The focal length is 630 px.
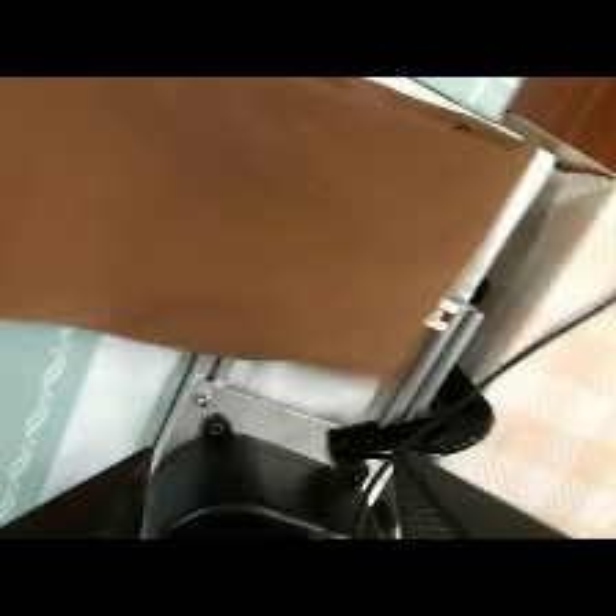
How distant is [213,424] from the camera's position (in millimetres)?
449

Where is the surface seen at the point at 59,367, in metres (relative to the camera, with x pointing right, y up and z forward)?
(-0.137, -0.016, 0.416)

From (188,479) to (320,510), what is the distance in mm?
92

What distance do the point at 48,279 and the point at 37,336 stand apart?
0.053 metres

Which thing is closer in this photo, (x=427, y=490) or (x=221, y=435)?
(x=427, y=490)

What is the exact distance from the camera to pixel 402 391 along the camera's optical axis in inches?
18.11

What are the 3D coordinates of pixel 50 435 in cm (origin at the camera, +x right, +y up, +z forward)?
(-14.9, -6.4, 43.4)

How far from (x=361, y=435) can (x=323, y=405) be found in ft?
0.125

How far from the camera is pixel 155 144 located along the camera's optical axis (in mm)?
345

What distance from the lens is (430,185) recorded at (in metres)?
0.374

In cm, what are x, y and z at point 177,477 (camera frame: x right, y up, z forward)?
(-6.2, -9.3, 43.2)

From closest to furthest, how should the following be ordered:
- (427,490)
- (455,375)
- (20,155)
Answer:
(427,490) → (20,155) → (455,375)

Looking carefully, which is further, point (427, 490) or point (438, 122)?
point (438, 122)

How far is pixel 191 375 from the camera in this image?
431 millimetres

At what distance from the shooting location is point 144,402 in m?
0.435

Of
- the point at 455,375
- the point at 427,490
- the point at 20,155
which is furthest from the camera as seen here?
the point at 455,375

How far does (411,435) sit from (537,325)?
0.487 feet

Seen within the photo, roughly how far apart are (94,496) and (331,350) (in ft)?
0.914

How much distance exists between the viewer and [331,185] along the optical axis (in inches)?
14.48

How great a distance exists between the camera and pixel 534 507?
0.580 meters

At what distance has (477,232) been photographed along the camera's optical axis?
394 millimetres

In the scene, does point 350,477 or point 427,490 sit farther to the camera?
point 350,477

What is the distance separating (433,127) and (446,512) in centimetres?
27.1
